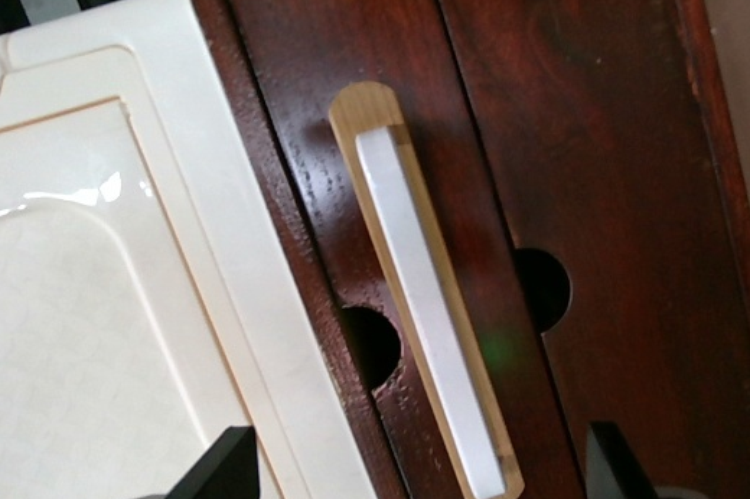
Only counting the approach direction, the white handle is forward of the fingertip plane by 2.2 inches.
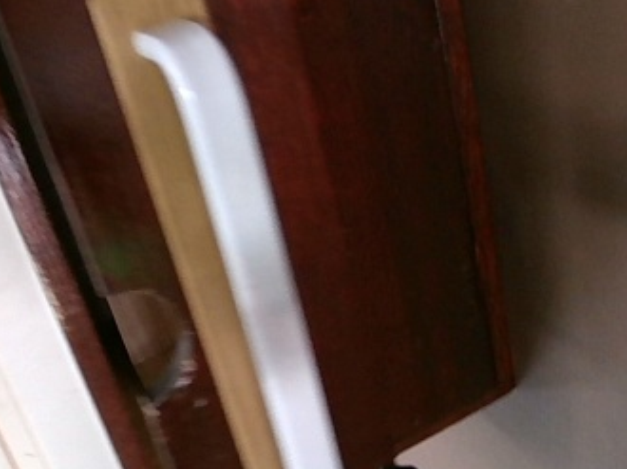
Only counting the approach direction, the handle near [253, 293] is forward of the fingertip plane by 1.5 inches.
